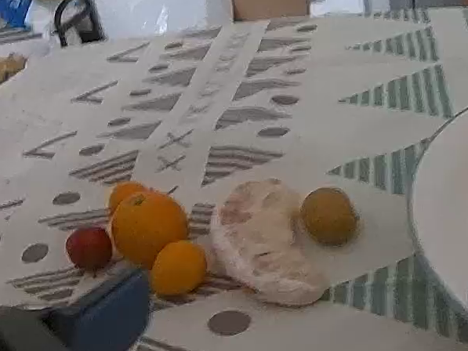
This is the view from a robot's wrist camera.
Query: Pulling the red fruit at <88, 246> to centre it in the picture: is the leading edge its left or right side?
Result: Right
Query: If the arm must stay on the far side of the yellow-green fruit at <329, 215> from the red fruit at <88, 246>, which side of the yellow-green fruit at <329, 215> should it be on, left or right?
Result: Right
